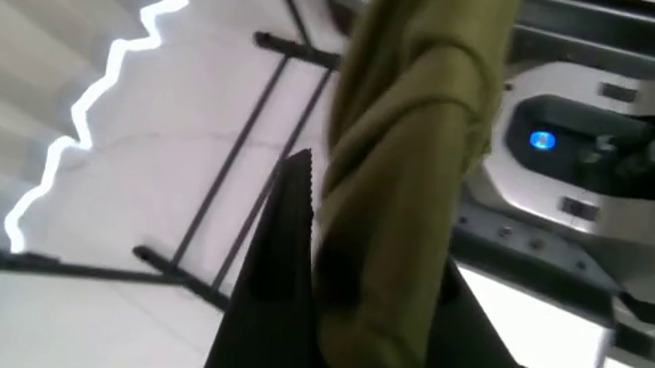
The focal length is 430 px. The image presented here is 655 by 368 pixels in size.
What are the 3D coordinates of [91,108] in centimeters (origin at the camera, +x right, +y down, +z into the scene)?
(-79.4, -25.5, 138.2)

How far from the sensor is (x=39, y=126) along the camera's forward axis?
4.116 feet

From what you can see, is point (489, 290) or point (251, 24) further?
point (251, 24)

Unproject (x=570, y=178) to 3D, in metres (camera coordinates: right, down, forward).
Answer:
(0.197, -0.004, 0.362)

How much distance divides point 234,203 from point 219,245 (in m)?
0.119

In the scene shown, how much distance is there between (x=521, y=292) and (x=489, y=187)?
8.8 centimetres

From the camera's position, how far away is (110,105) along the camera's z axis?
1.365 metres

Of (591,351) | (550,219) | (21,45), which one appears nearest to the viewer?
(591,351)

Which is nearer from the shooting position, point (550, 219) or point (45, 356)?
point (550, 219)

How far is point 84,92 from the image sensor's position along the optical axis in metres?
1.372

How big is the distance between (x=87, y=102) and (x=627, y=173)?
1489mm

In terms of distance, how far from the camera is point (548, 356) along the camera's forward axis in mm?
315

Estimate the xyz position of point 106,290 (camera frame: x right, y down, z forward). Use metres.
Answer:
(-0.634, 0.306, 1.190)

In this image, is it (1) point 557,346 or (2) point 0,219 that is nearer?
(1) point 557,346

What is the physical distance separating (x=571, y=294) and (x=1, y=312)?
4.969ft

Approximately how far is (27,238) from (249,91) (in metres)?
0.847

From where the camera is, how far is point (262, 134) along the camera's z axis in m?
1.221

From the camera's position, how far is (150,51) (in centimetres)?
139.3

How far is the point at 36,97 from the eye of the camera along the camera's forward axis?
1227 millimetres

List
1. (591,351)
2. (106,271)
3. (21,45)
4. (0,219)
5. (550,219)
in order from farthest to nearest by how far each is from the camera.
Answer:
(0,219), (21,45), (106,271), (550,219), (591,351)

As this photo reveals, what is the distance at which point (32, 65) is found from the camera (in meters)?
1.189

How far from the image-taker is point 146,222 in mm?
1223

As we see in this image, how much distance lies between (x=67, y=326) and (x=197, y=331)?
1.374ft
